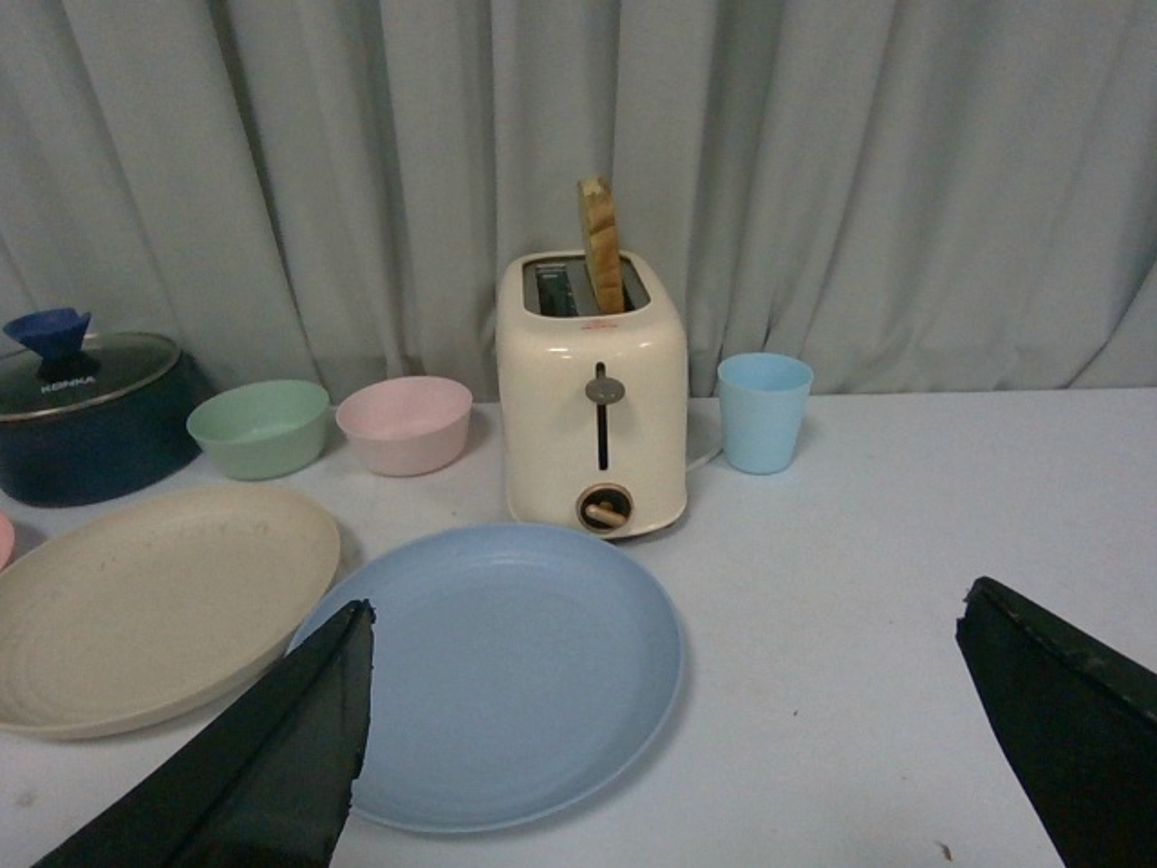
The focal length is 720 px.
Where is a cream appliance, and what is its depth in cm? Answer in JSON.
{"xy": [592, 380], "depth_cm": 44.3}
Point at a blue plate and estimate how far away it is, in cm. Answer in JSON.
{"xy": [528, 646], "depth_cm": 43.4}
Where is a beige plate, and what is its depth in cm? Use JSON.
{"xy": [141, 613], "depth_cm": 46.8}
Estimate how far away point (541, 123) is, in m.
0.560
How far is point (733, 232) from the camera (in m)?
0.610
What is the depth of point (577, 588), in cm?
47.4
